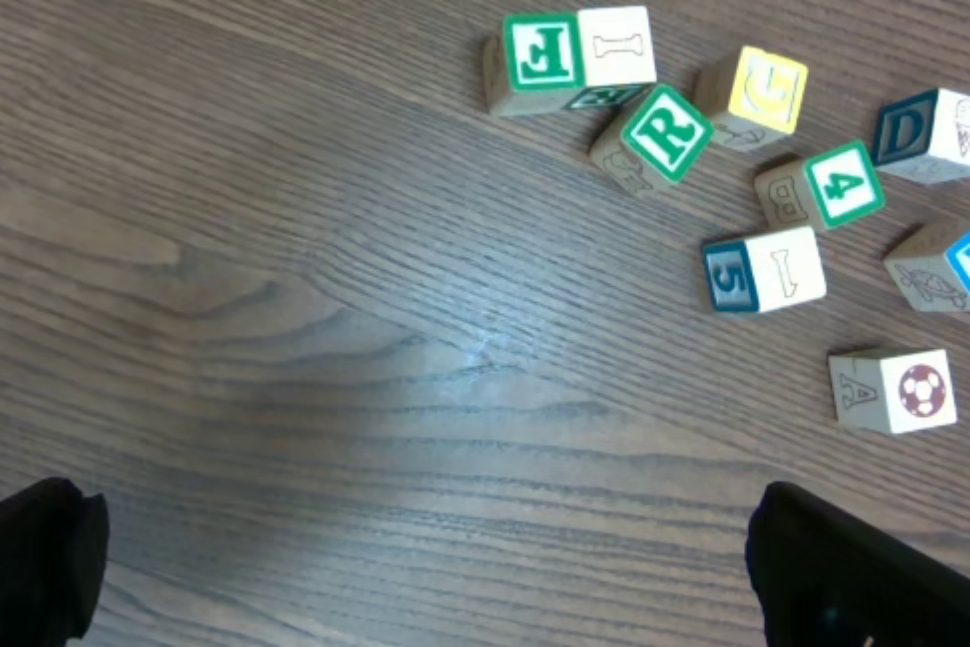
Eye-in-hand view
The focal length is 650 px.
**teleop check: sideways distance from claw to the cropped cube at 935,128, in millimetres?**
right 222 millimetres

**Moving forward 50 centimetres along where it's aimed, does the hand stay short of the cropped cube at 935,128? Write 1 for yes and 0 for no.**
0

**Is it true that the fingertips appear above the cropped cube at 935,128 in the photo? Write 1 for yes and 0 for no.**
0

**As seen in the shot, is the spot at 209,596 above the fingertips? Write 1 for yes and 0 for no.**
0

